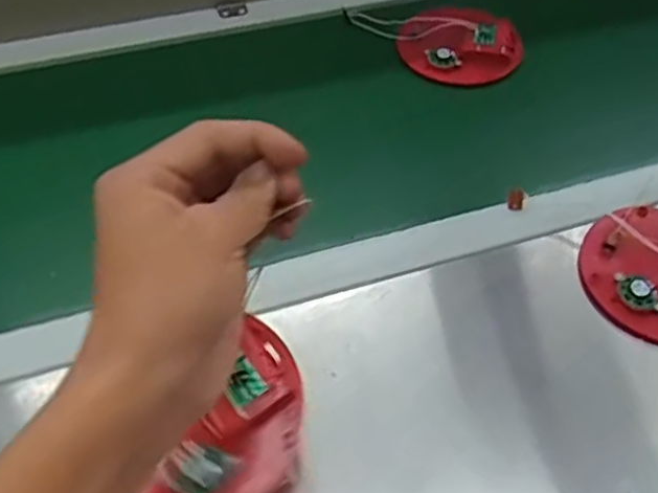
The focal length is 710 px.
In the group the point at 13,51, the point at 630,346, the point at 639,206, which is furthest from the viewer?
the point at 13,51

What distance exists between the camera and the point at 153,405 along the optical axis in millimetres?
269

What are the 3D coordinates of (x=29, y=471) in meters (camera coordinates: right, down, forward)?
(-0.103, 0.077, 0.254)

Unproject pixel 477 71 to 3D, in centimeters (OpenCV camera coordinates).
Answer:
(14.6, -17.2, 68.9)

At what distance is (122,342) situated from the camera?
0.857 feet

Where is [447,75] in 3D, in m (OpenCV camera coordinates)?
(0.116, -0.167, 0.688)

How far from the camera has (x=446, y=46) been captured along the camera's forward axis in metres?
0.69

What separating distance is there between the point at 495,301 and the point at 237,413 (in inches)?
8.67

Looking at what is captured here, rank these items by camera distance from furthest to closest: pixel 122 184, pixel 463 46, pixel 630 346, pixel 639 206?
pixel 463 46 → pixel 639 206 → pixel 630 346 → pixel 122 184

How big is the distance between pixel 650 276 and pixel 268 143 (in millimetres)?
338

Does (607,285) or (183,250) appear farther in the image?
(607,285)

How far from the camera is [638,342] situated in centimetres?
49.0

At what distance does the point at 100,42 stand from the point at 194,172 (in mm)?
551

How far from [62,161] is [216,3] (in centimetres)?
25.3

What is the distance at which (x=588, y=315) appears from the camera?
49.9 cm

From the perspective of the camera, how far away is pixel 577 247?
0.55 m

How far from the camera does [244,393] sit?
38.9 cm

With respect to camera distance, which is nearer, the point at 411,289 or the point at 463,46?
the point at 411,289

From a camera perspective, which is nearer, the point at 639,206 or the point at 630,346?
the point at 630,346

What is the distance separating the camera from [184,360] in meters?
0.27

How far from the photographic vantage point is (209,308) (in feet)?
0.88

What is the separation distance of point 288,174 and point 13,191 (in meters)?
0.61

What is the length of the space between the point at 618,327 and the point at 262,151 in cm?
31.5
